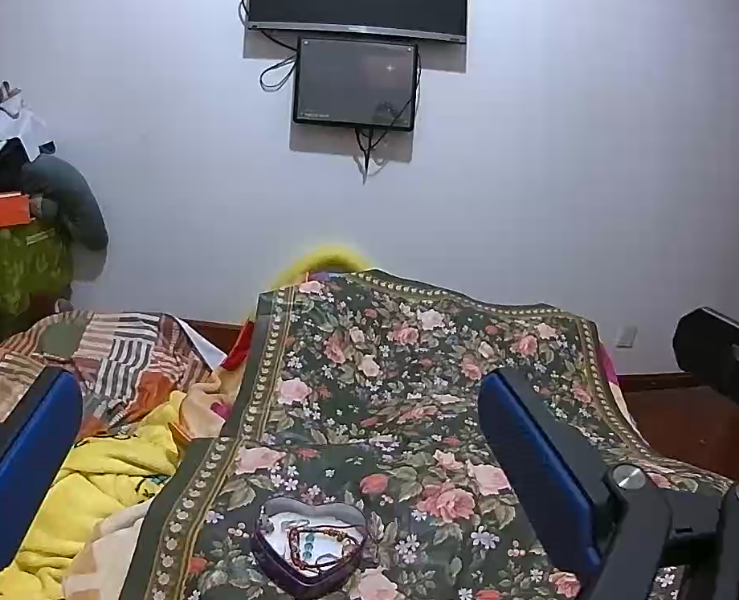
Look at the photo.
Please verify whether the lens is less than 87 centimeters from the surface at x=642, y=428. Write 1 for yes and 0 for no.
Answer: 0
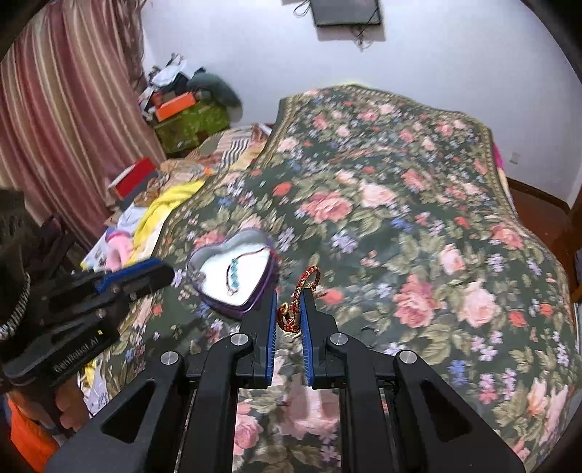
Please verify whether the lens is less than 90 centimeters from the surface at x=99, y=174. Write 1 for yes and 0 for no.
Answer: 0
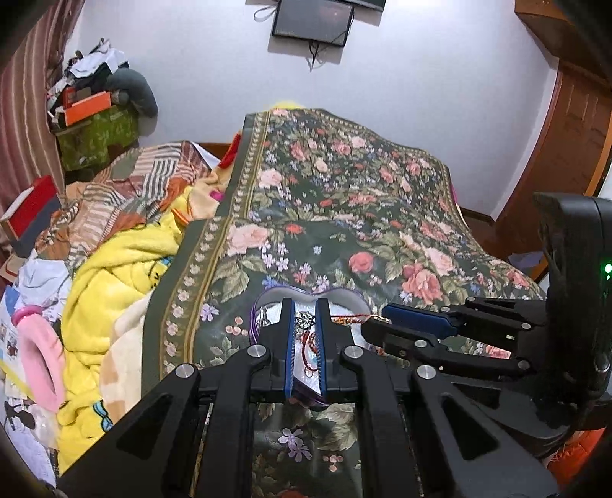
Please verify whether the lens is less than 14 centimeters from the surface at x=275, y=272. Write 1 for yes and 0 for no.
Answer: 0
